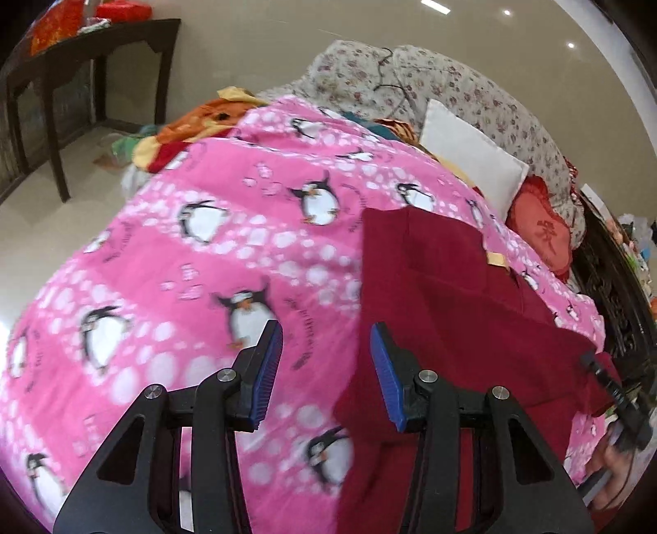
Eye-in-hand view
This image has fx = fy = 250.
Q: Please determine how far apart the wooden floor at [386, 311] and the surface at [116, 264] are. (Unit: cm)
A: Not in the image.
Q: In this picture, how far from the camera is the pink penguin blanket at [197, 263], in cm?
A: 17.9 cm.
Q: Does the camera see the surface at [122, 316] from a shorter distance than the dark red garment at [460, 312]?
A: Yep.
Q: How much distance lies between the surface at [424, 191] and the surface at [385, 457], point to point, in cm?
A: 27.6 cm.
